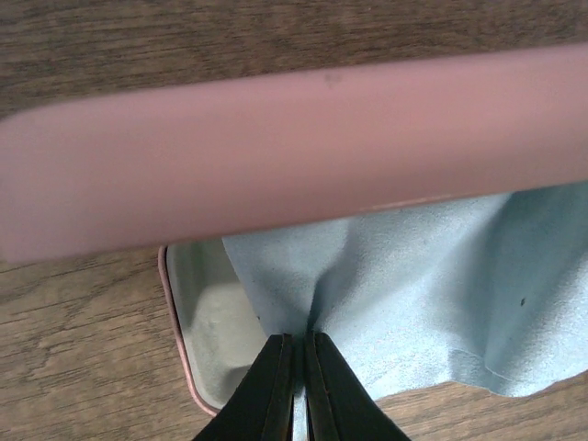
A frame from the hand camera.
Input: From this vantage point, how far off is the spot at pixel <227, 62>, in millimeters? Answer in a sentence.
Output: Seen from the camera, the spot at pixel <227, 62> lies at a depth of 107 mm.
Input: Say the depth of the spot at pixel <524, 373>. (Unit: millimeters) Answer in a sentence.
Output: In this image, the depth of the spot at pixel <524, 373> is roughly 98 mm.
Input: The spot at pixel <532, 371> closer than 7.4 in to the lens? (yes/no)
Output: Yes.
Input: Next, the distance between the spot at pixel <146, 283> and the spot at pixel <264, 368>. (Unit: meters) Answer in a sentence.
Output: Taking depth into account, the spot at pixel <146, 283> and the spot at pixel <264, 368> are 0.063 m apart.
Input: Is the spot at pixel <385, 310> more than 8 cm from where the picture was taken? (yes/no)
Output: Yes.
